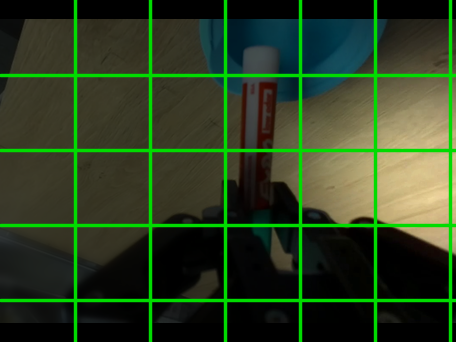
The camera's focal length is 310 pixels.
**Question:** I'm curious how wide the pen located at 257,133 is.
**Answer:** 16mm

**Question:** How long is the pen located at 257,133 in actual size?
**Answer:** 79mm

